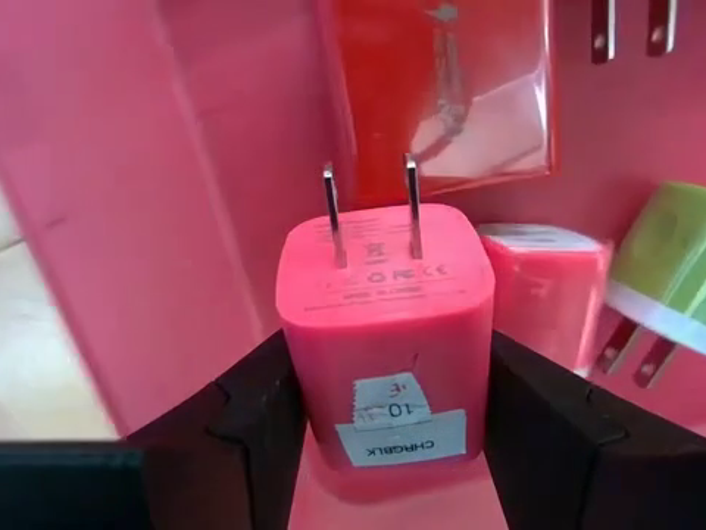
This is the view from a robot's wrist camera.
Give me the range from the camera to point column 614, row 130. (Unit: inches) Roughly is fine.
5 inches
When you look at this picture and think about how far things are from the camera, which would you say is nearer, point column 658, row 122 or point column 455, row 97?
point column 455, row 97
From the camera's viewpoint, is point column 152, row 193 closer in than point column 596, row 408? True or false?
false
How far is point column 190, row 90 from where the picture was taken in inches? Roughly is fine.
4 inches
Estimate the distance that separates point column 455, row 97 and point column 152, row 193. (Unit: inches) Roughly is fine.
3 inches
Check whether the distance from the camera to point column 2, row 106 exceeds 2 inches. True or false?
true
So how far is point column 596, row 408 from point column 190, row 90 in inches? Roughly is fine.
4 inches
